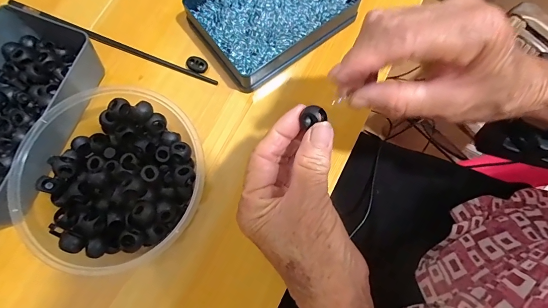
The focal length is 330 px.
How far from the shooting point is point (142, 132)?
28.0 centimetres

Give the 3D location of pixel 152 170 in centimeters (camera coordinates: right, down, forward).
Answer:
(-9.9, 1.4, 26.8)

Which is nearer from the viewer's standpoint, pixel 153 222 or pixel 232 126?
pixel 153 222

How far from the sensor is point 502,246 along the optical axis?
1.038 ft

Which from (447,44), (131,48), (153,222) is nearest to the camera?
(447,44)

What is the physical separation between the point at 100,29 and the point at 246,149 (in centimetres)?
19.7

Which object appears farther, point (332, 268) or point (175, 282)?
point (175, 282)

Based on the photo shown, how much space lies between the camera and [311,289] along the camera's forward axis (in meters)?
0.190

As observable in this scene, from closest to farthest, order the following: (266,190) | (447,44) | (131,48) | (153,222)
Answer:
(447,44) → (266,190) → (153,222) → (131,48)

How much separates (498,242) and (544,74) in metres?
0.178

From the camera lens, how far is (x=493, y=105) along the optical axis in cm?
19.8

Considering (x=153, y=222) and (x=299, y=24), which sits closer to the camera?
(x=153, y=222)

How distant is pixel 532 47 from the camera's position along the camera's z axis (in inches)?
25.80

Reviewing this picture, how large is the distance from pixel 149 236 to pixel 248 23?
220 millimetres

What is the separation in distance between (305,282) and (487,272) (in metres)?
0.210

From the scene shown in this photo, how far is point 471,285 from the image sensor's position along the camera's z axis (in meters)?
0.301

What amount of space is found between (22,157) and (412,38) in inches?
11.19

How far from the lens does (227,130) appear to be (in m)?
0.323

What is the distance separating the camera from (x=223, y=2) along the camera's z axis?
1.093 ft

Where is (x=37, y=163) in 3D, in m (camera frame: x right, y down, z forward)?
(-0.216, 0.009, 0.300)

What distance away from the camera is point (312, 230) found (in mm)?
194

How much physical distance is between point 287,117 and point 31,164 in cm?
24.4

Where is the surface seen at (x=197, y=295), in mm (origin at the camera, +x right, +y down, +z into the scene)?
(-66, 122, 284)
